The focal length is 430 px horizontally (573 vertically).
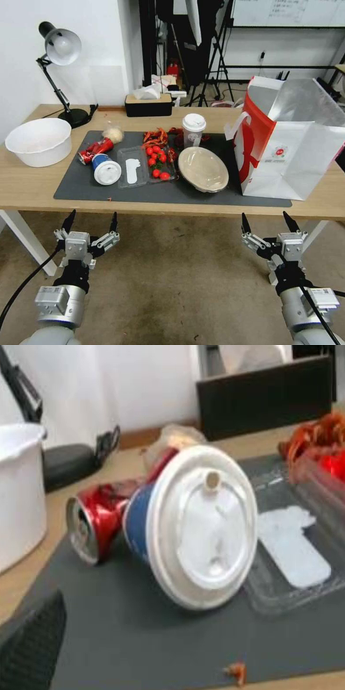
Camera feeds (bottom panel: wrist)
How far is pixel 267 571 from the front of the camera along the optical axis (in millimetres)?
347

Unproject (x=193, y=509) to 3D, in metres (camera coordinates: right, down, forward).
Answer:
(0.015, -0.004, 0.300)

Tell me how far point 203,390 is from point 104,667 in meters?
0.494

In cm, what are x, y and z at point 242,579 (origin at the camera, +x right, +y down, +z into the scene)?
(5.3, 3.5, 32.1)

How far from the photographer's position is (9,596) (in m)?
0.416

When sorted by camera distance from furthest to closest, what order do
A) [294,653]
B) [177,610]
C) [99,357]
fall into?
[99,357]
[177,610]
[294,653]

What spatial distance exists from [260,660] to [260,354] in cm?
54.8

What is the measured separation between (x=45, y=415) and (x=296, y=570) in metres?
0.662

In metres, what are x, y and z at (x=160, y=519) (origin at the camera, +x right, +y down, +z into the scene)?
(-0.007, 0.001, 0.296)

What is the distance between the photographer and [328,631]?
271mm

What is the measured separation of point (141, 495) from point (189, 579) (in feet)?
0.302

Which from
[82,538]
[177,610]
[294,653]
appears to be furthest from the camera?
[82,538]

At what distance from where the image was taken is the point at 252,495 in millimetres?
322

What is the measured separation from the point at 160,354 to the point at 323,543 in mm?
504

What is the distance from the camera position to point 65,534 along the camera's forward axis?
513 millimetres

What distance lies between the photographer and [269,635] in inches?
11.10

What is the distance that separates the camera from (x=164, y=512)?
0.297m

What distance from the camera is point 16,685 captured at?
9.5cm

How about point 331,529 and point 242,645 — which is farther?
point 331,529

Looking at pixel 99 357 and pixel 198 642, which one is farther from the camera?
pixel 99 357

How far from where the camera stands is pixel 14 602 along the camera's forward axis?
40.4 centimetres

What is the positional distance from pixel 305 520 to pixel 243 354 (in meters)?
0.392

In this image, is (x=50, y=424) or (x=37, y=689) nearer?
(x=37, y=689)
